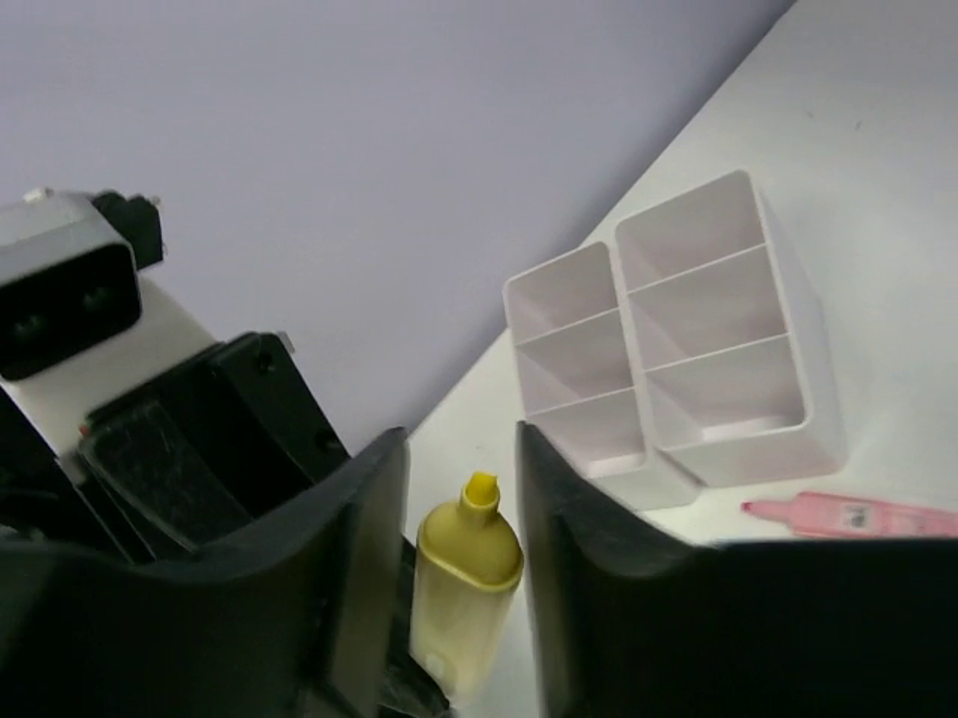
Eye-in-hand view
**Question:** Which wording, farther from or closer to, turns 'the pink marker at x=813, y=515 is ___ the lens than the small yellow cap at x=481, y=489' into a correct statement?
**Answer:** farther from

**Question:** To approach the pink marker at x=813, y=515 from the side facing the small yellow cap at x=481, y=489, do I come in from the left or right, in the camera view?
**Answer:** left

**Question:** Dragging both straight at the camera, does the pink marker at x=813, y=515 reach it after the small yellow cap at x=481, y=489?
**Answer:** yes

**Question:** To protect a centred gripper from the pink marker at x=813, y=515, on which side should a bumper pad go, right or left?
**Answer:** right

